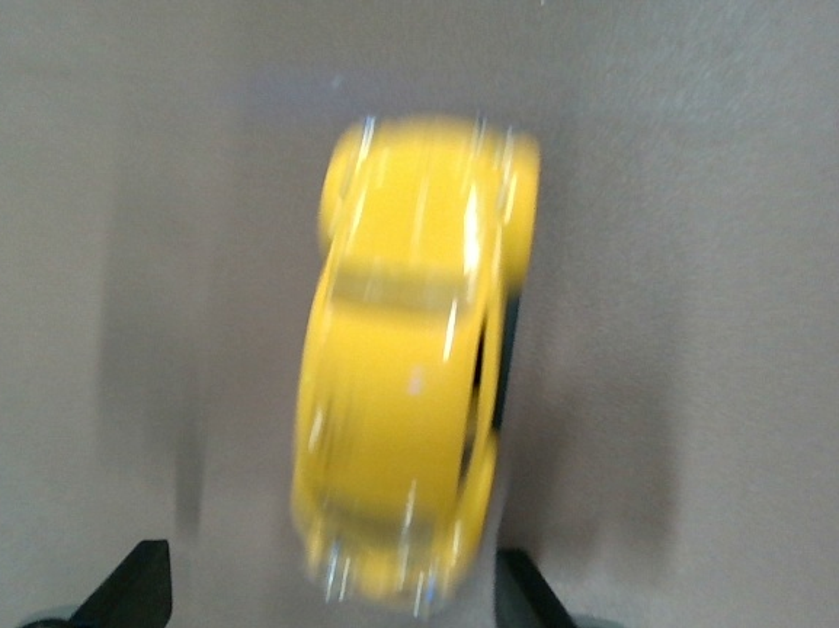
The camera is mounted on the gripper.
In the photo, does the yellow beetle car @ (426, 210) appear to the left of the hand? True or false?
False
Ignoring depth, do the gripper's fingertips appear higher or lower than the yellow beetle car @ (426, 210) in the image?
Lower
